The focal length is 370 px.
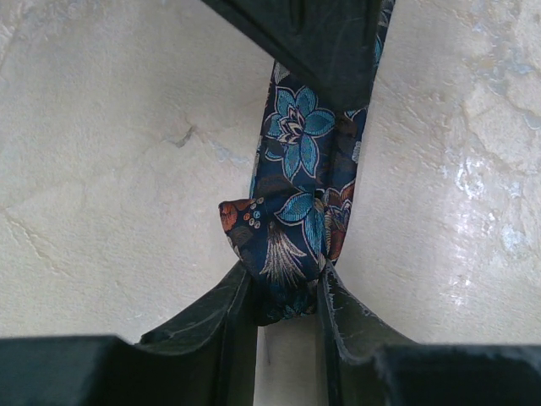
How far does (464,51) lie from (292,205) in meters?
0.115

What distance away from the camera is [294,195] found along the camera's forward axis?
0.125 m

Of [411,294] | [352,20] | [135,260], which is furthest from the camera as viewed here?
[135,260]

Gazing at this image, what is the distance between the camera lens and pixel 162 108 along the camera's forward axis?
0.178 metres

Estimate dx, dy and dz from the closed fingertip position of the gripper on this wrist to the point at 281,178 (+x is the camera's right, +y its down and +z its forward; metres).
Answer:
(-0.003, -0.035, 0.002)

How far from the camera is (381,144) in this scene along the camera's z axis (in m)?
0.159

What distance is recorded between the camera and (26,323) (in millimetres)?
171

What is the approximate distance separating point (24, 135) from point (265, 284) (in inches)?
5.92

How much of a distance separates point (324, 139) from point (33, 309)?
14.8 cm

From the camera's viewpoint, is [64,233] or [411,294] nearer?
[411,294]

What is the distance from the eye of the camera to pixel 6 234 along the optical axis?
17.9 cm

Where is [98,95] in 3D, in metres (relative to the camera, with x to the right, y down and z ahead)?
(-0.082, -0.052, 0.184)

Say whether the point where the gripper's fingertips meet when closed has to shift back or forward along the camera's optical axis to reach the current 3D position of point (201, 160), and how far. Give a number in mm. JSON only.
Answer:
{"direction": "forward", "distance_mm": 22}

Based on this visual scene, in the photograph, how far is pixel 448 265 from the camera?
147 millimetres

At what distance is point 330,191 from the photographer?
14.9 cm

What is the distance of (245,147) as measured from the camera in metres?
0.168

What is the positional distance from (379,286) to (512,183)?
7.3 cm

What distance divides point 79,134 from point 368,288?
0.496 feet

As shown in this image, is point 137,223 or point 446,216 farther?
point 137,223

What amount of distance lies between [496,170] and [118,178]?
170mm

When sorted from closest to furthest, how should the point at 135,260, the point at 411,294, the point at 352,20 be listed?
1. the point at 352,20
2. the point at 411,294
3. the point at 135,260

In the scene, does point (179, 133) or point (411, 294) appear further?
point (179, 133)

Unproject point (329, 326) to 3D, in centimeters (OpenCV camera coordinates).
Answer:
(1.3, 2.7, 7.9)

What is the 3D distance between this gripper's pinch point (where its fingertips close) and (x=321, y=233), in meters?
0.035

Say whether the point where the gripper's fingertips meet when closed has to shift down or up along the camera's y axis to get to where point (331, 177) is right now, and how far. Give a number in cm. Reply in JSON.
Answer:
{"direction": "up", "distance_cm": 3.6}

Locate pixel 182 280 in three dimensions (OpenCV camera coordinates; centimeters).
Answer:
(-3.8, 3.4, 16.3)

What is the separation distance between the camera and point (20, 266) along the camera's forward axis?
0.176 metres
